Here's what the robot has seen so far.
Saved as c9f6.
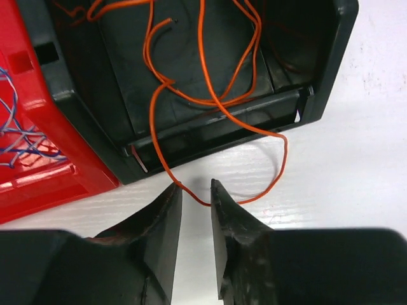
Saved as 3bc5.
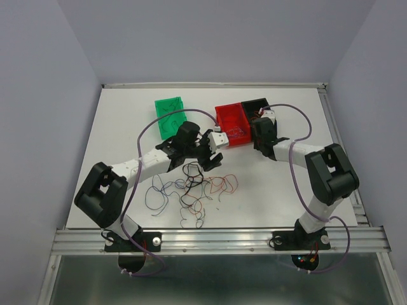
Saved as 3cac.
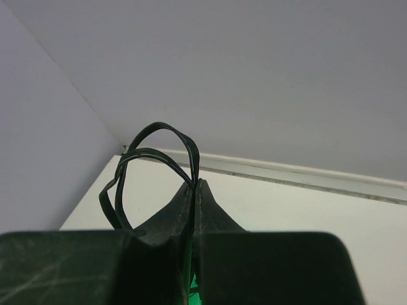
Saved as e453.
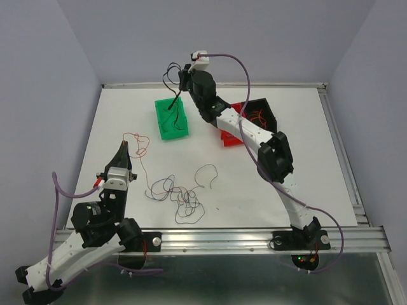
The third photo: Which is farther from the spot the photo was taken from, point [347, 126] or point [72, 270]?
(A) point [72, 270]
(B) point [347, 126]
B

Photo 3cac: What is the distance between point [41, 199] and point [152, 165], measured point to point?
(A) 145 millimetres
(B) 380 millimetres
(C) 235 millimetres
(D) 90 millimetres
C

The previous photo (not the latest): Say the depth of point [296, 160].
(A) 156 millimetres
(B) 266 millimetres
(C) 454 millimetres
C

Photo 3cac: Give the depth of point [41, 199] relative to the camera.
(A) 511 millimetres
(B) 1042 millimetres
A

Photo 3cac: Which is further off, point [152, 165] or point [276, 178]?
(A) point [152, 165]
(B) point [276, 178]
A

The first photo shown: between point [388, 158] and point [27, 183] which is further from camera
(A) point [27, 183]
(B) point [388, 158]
B

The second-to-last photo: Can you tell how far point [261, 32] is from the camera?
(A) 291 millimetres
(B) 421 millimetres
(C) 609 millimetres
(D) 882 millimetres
A

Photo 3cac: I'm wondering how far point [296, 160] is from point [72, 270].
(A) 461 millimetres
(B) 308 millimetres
A

